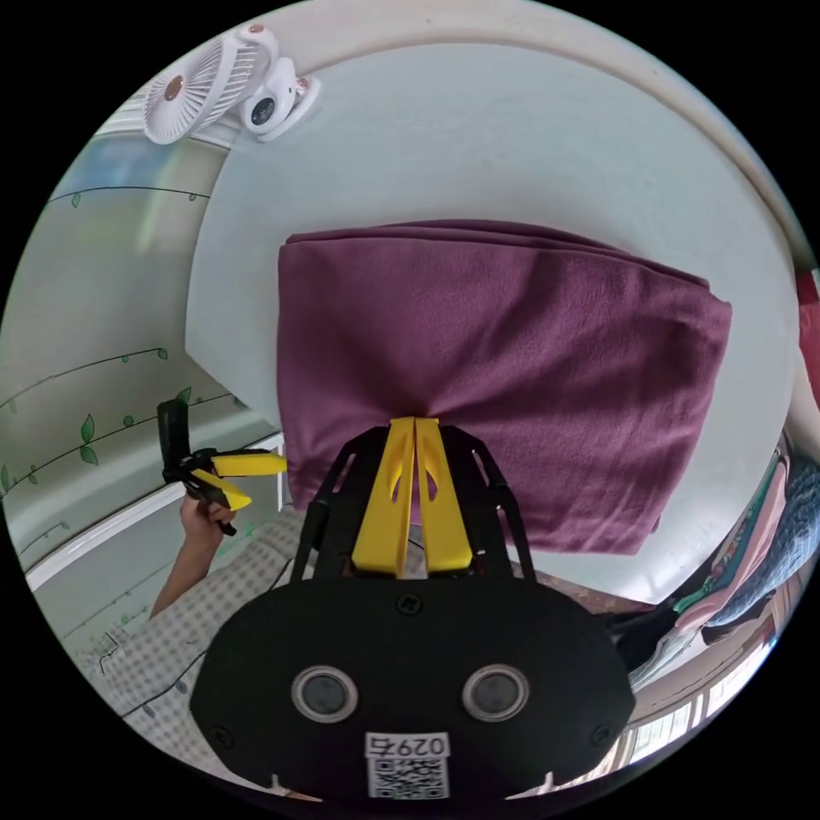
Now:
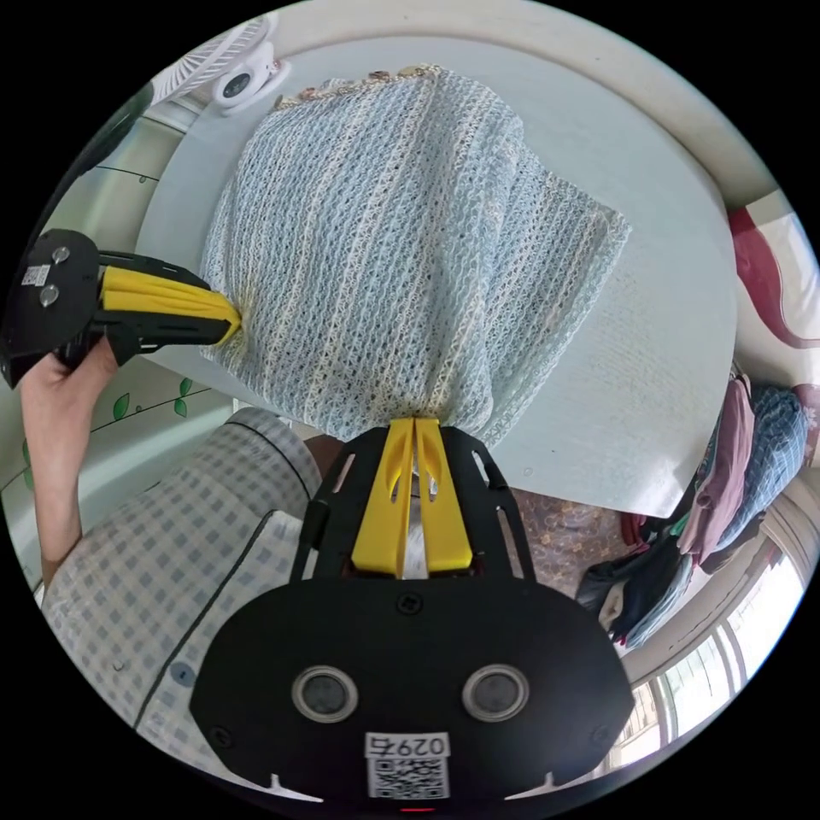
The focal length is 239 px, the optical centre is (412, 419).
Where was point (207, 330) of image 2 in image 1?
moved
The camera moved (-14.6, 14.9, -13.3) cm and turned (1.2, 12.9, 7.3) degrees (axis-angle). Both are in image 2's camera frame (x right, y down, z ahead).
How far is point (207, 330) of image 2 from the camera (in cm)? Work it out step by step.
Same point in image 1: it moved, so can't triangulate
Depth by eye ≈ 19.5 cm
